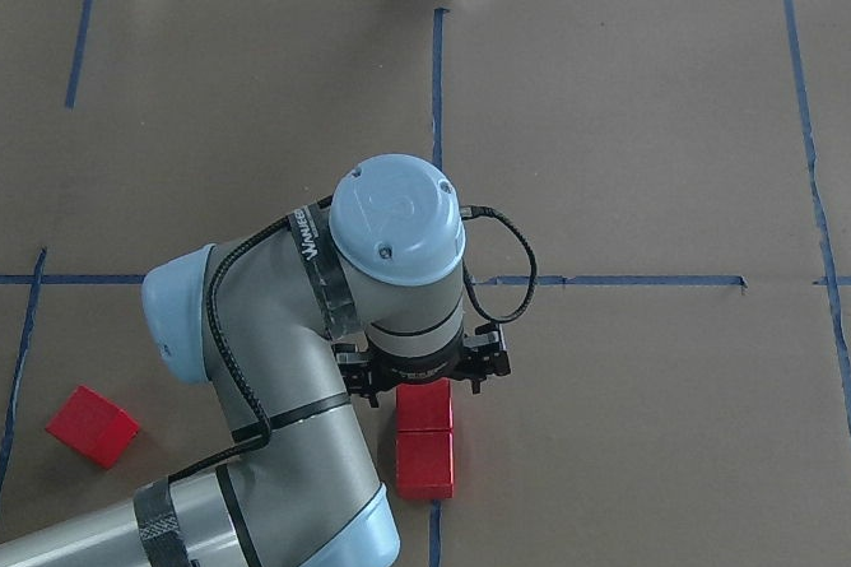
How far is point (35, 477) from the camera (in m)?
0.822
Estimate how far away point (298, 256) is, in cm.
52.0
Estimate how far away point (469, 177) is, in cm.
94.2
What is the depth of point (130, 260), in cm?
89.5
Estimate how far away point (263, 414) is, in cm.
51.6
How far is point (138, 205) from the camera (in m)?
0.928
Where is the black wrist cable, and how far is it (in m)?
(466, 212), 0.928 m
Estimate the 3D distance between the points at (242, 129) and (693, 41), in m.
0.515
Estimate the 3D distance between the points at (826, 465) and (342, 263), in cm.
53.5
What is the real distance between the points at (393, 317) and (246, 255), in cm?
10.3
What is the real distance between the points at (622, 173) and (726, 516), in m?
0.373
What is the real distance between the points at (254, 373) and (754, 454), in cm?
51.2
